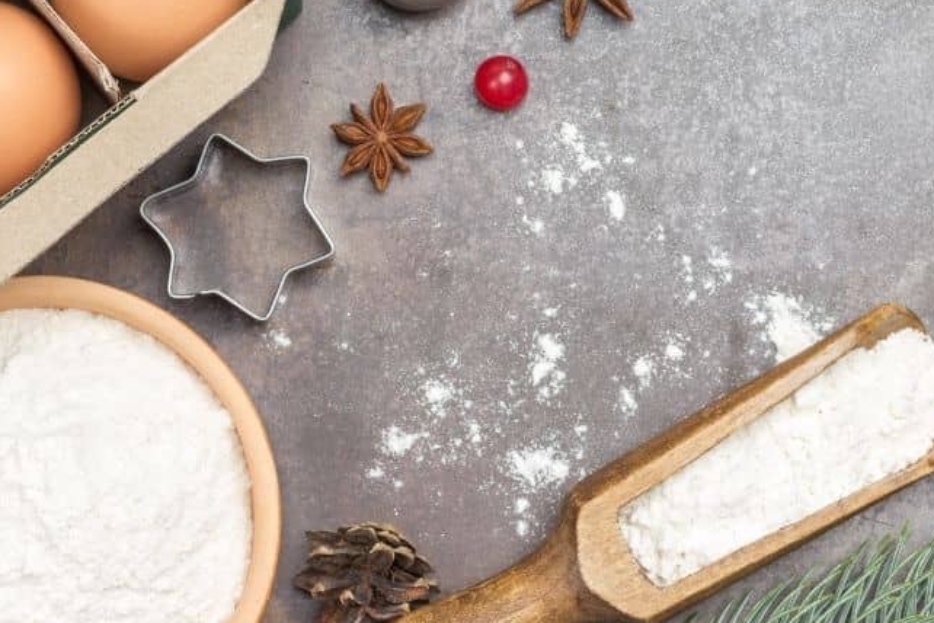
Prompt: Exceeds 3 cm in width: the metal cookie cutter at <194, 189>?
Response: yes

Prompt: Estimate the true distance between the pine cone at <362, 577> and the metal cookie cutter at <194, 189>. (in cm)
Response: 9.8

